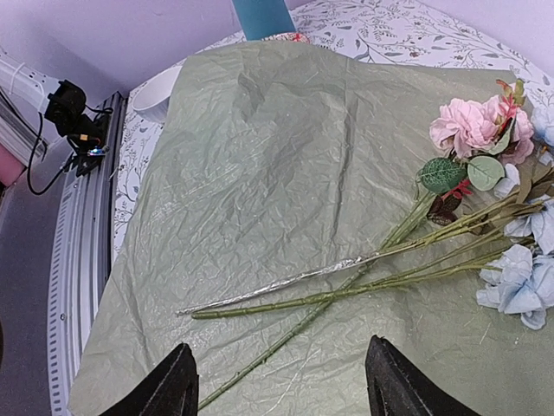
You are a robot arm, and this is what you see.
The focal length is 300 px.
1. From the camera's viewpoint, is the flower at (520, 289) to the left of the gripper?
no
2. Would the fingertips stop short of being level with the flower if the gripper moved 13 centimeters the way it points?
no
